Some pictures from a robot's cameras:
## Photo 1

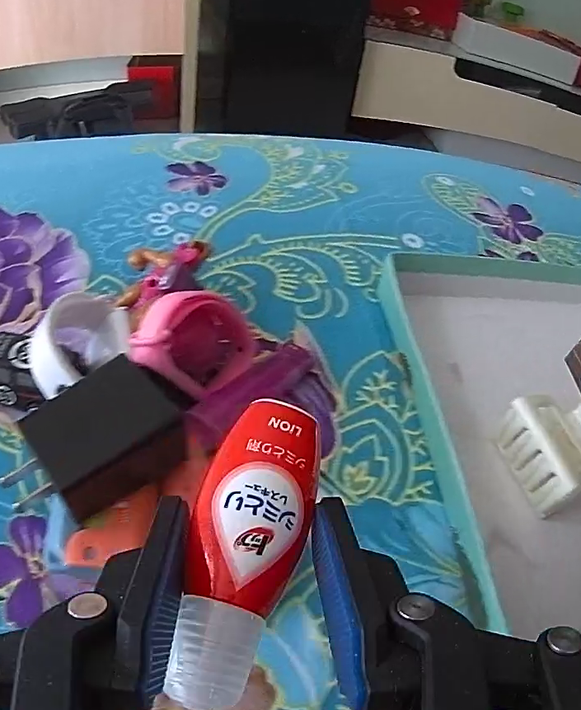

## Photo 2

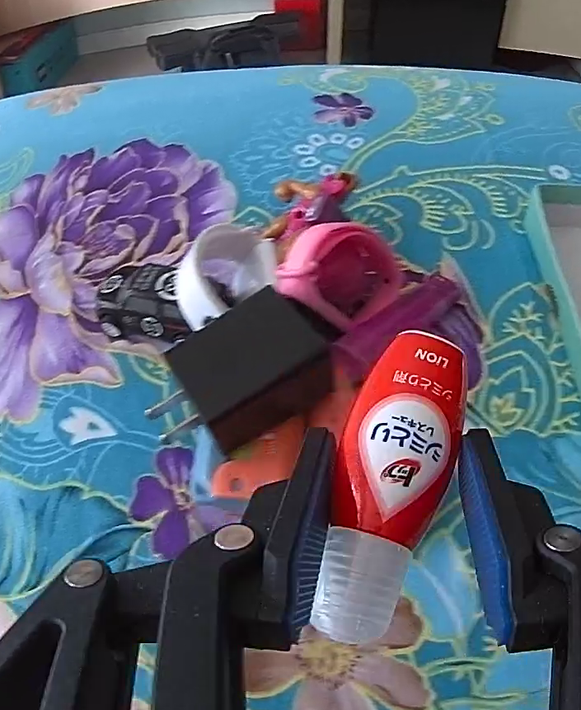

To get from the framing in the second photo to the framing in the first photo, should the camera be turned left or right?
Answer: right
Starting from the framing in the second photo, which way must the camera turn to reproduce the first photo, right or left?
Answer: right
